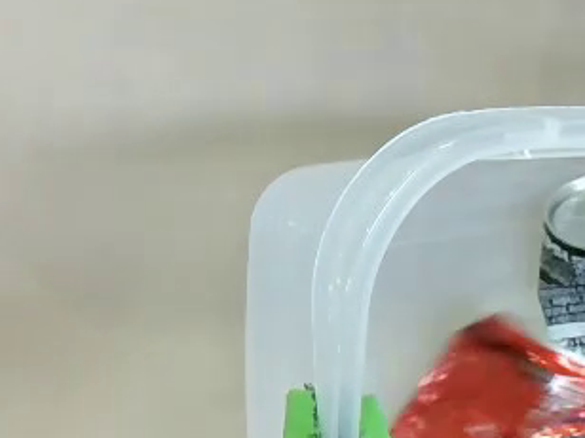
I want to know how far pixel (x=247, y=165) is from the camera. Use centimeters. The picture puts pixel (x=247, y=165) at a depth of 35.0 centimetres.
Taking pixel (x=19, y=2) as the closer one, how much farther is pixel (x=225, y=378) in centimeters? Subtracting the depth of pixel (x=19, y=2) from that of pixel (x=225, y=378) gives 6.6 centimetres.
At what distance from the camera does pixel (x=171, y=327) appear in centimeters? From the viewpoint of this photo, pixel (x=171, y=327) is 34.2 centimetres away.
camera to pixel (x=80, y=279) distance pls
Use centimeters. Pixel (x=80, y=279) appears at a camera distance of 31.9 centimetres.
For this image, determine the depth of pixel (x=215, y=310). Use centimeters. Judging by eye, pixel (x=215, y=310) is 35.1 centimetres from the camera.
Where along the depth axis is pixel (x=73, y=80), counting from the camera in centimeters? Measured from the camera, pixel (x=73, y=80) is 30.7 centimetres away.
